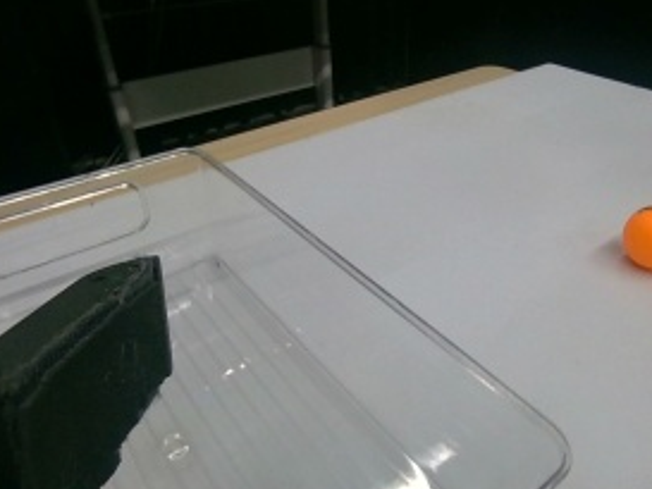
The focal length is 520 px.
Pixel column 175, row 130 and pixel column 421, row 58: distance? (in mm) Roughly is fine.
That's roughly 1040 mm.

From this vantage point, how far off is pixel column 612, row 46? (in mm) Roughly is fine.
I'd estimate 774 mm.

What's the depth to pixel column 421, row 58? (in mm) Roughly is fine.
1425 mm, roughly.

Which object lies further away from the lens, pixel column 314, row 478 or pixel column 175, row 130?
Pixel column 175, row 130 is the more distant one.

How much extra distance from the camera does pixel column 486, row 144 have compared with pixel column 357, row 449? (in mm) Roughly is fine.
Looks like 255 mm.

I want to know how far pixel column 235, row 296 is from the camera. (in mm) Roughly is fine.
Around 317 mm.

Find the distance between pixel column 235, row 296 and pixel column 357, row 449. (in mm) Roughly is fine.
Approximately 126 mm.

